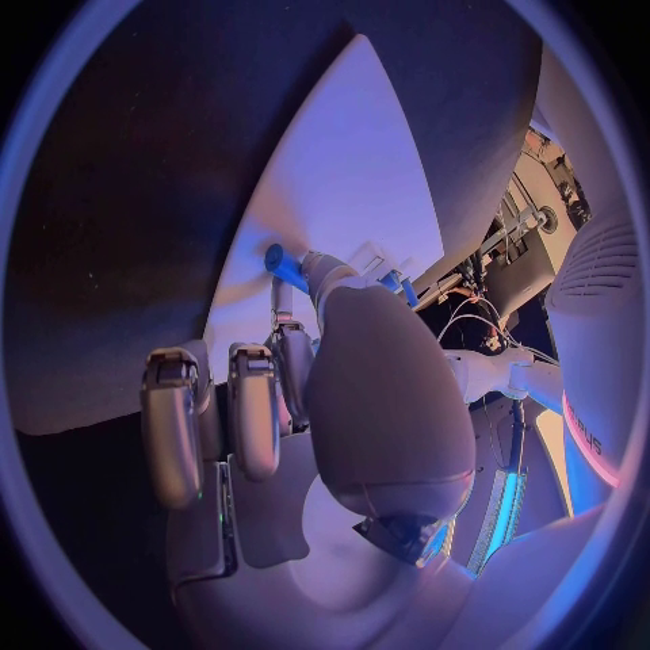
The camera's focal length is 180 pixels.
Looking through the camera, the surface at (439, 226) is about twenty centimetres away.
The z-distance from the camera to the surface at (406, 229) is sixteen centimetres.
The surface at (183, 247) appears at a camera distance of eight centimetres.
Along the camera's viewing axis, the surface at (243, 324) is seventeen centimetres out.
